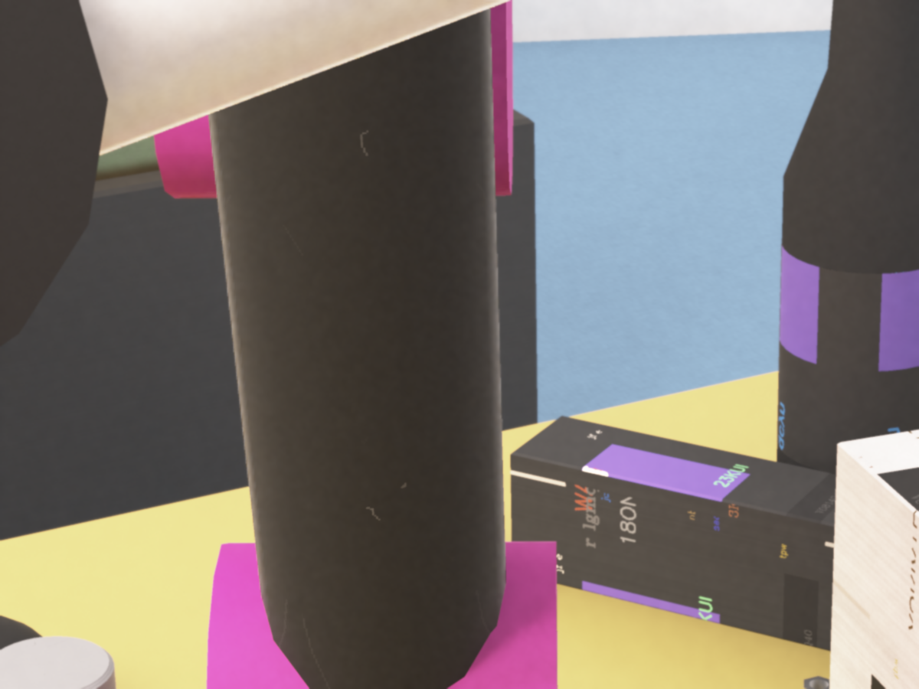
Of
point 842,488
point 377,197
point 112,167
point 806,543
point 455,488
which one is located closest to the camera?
point 377,197

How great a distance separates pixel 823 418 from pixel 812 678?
0.101 m

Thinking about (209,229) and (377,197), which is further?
(209,229)

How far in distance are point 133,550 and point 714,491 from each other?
8.59 inches

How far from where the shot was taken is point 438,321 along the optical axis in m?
0.522

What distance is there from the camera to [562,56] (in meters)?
4.234

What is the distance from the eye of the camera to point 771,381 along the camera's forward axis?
1171 mm

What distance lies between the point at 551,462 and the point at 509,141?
0.404m

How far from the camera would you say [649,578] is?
0.986m

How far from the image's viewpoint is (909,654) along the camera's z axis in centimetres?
84.7

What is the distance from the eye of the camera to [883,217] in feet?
3.134

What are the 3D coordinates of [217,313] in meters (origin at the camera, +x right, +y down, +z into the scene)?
(-0.200, -0.026, 2.369)

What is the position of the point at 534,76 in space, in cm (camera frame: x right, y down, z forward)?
(10.8, -38.8, 414.5)

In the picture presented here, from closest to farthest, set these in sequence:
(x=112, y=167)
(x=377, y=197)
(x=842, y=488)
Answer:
(x=377, y=197) → (x=842, y=488) → (x=112, y=167)

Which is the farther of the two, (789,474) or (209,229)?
(209,229)

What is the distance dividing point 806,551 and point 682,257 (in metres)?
2.509

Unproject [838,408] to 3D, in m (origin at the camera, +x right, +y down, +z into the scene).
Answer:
(0.130, 0.022, 0.984)

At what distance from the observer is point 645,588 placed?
98.8 cm

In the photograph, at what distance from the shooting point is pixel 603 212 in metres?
3.602

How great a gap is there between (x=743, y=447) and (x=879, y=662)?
0.250m

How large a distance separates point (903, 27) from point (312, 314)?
0.475 m

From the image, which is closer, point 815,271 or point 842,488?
point 842,488

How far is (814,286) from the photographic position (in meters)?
0.974
